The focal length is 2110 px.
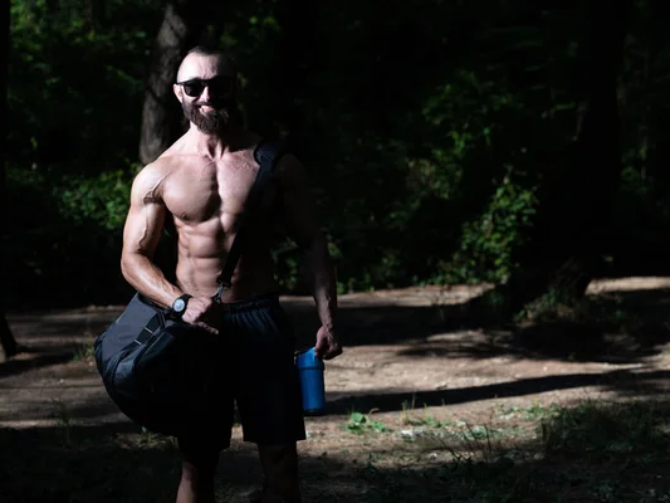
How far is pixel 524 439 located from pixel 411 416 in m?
1.87

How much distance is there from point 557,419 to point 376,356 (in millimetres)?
6930

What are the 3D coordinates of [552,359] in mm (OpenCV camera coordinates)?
(2040, 1008, 19767)

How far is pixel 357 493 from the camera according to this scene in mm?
11044

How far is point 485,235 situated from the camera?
95.6 feet

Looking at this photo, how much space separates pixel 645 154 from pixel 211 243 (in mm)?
27579

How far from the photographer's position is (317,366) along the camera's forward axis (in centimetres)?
790

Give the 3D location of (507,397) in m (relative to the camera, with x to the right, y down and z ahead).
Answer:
(1.34, 1.14, 16.42)

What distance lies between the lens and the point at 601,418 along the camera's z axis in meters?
12.8

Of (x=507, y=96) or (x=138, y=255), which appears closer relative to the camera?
(x=138, y=255)

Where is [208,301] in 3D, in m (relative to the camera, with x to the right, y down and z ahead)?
(-0.45, 0.17, 7.42)

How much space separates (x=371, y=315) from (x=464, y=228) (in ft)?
17.0

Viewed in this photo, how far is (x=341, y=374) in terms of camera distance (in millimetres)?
18673

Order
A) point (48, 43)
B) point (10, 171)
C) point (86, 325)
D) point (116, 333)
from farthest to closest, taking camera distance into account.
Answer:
point (48, 43), point (10, 171), point (86, 325), point (116, 333)

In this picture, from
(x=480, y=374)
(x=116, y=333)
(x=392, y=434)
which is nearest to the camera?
(x=116, y=333)

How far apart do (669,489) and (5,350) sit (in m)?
9.16

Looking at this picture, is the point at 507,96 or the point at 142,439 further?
the point at 507,96

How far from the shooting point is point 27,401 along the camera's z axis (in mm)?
15874

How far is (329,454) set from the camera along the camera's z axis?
1275 cm

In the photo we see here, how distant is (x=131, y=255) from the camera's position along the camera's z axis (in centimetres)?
781

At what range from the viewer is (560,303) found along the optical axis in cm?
2301

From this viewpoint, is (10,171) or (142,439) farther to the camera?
(10,171)

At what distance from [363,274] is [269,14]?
849cm
